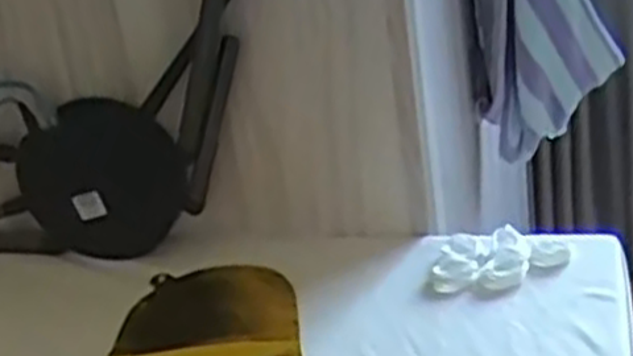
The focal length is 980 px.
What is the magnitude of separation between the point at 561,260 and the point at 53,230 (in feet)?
1.22

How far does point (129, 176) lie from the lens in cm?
72.3

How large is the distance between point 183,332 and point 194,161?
0.12 meters

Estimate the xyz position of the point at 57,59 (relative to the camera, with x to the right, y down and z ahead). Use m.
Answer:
(-0.180, -0.083, 0.725)

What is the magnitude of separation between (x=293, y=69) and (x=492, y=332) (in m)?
0.23

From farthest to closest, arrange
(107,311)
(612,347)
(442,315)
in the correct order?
(107,311) → (442,315) → (612,347)

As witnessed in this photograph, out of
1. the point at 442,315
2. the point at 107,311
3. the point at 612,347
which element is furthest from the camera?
the point at 107,311

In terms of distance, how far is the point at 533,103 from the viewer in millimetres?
1026

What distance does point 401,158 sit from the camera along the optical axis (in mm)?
694

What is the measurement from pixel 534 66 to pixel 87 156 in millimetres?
473

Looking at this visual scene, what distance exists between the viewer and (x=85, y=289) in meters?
0.70

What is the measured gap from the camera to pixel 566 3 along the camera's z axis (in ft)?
3.03

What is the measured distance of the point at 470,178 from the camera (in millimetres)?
1083

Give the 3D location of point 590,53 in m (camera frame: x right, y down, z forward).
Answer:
(0.277, -0.127, 0.978)

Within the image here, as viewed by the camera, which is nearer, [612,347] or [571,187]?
[612,347]

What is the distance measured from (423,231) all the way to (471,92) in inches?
14.09

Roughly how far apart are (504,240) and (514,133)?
0.42 metres

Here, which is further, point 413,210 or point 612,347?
point 413,210

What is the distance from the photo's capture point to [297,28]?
66.7 cm

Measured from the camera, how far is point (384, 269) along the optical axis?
0.69m

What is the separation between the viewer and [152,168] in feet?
2.37

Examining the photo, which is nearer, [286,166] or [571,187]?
[286,166]

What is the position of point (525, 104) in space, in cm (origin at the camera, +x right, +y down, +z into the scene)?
(22.1, -7.8, 103.0)
